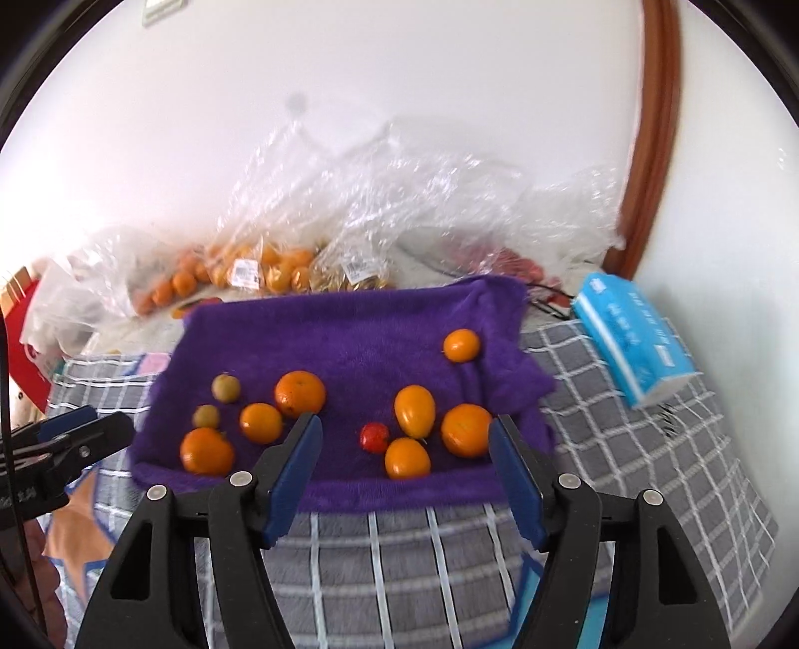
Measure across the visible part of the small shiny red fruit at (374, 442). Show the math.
Real size ≈ 2.4 cm
Edges: (374, 422), (374, 454)
Apparent size = 454 - 422 = 32 px
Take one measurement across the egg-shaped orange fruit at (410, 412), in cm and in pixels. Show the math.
Real size ≈ 3.2 cm
Edges: (394, 412), (436, 412)
Apparent size = 436 - 394 = 42 px
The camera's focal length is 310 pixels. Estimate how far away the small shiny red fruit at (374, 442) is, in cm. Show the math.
Depth = focal length · real size / apparent size = 310 · 2.4 / 32 = 23.2 cm
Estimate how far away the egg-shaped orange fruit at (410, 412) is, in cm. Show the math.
Depth = focal length · real size / apparent size = 310 · 3.2 / 42 = 23.6 cm
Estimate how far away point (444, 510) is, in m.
0.198
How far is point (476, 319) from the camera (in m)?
0.307
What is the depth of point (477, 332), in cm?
30.1
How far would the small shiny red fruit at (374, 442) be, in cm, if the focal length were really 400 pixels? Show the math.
Depth = focal length · real size / apparent size = 400 · 2.4 / 32 = 30.0 cm
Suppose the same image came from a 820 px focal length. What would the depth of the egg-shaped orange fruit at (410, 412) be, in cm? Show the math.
Depth = focal length · real size / apparent size = 820 · 3.2 / 42 = 62.5 cm
